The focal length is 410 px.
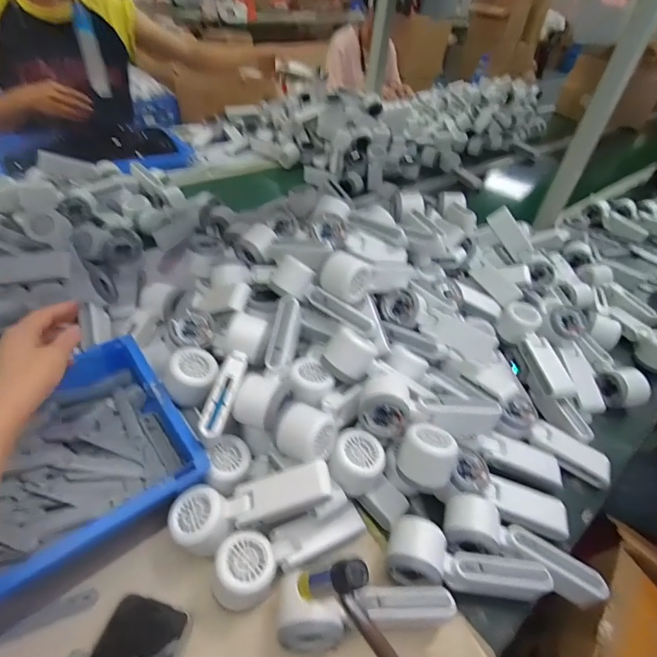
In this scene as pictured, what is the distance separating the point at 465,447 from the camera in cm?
50.2

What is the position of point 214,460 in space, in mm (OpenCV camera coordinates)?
(-128, 148, 456)

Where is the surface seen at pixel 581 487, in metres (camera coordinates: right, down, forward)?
(0.340, 0.213, 0.544)

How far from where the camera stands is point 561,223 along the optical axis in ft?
3.433

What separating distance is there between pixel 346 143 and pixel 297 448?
3.225 feet

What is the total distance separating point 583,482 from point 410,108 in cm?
161.9

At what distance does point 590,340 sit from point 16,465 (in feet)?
2.689

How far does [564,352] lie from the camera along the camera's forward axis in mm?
631

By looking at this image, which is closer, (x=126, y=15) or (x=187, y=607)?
(x=187, y=607)

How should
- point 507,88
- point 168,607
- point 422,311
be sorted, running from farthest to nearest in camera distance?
point 507,88
point 422,311
point 168,607

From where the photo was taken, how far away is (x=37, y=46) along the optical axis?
3.604 feet

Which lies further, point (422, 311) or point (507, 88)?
point (507, 88)

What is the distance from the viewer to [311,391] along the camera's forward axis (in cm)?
48.5

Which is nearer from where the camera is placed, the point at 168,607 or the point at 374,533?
the point at 168,607

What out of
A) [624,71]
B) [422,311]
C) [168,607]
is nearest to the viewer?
[168,607]

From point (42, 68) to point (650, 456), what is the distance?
1789 mm

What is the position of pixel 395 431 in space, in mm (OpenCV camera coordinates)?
(78, 120, 471)

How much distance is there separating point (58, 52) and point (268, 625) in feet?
4.756

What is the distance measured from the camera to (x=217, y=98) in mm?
1985

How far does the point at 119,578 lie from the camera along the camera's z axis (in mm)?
414

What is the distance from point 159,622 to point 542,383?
555mm

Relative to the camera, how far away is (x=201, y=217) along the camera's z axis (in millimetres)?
832

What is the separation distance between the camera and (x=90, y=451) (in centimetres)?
44.4
